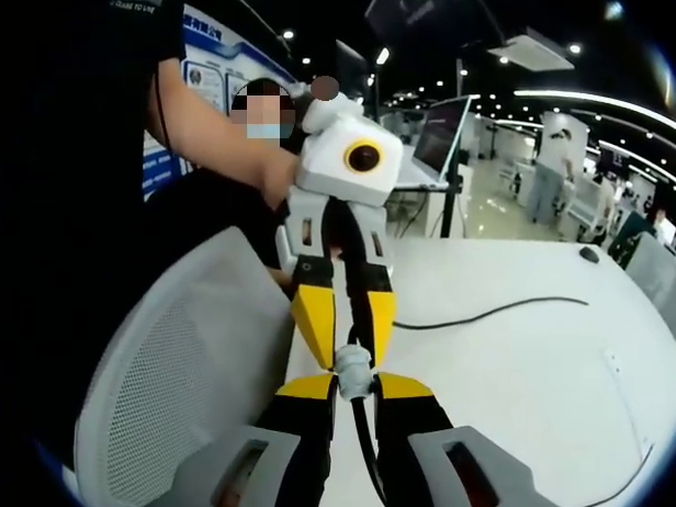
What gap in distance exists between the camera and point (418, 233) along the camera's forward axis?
2150mm

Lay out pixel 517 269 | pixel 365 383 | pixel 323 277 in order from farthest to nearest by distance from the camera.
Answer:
pixel 517 269, pixel 323 277, pixel 365 383

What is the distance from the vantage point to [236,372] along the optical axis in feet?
0.833

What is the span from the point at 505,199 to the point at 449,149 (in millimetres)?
4122

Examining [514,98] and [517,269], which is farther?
[514,98]

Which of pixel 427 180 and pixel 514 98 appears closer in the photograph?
pixel 427 180

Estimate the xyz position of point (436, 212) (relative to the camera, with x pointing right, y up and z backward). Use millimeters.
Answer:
(879, 376, -1939)

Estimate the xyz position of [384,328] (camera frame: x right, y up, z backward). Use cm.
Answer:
(3.0, -4.8, -14.2)

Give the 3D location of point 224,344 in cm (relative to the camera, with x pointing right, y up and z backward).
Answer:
(-15.0, -11.7, -26.2)

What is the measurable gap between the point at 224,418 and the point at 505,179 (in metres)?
4.954

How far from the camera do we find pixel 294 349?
31.0 cm

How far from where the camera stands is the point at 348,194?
0.177 m

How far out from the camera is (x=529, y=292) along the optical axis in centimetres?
36.9

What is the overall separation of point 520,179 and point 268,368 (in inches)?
178.19

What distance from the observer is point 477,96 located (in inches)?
142.22

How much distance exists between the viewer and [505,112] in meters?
3.602

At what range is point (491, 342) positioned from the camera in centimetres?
28.6

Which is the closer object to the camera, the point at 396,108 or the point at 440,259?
the point at 440,259

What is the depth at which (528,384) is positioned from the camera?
0.206 meters

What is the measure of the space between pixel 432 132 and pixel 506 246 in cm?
40.4

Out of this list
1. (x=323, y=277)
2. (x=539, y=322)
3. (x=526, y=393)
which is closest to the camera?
(x=323, y=277)

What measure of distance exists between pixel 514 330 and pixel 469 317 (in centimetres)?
9.1
